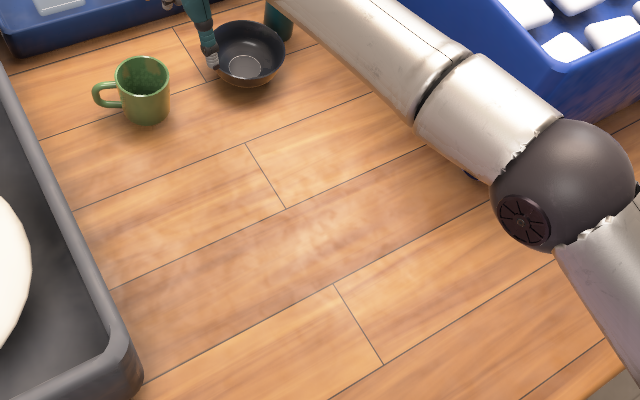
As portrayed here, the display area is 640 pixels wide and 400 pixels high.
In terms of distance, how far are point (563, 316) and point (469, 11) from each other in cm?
45.5

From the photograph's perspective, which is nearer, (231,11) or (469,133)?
(469,133)

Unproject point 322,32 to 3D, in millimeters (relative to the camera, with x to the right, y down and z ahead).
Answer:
(2, -139, 490)

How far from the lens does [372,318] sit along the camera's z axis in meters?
0.808

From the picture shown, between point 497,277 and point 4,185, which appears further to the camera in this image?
point 497,277

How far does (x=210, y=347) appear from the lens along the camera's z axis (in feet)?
2.473

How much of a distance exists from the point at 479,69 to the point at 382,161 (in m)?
0.507

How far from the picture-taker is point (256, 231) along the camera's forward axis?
842 mm

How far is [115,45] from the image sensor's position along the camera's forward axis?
0.960 metres

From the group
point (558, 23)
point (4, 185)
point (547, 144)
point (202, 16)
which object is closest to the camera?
point (547, 144)

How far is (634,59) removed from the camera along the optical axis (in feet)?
2.725

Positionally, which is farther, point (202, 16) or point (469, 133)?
point (202, 16)

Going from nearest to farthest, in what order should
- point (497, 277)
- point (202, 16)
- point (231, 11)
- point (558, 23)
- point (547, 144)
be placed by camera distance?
point (547, 144), point (202, 16), point (497, 277), point (231, 11), point (558, 23)

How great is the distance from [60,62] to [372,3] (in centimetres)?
64.5

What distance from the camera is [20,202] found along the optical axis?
2.579ft

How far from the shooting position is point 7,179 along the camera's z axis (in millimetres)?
799

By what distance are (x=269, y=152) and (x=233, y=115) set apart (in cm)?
8.7

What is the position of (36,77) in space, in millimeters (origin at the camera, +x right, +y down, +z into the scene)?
(-436, -188, 906)

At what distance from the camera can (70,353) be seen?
70.6 cm

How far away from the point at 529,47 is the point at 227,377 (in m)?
0.558

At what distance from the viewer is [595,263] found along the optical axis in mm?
396

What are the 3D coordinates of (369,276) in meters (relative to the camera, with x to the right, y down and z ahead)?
(0.070, 0.109, 0.837)

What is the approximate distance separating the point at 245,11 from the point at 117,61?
0.244 metres
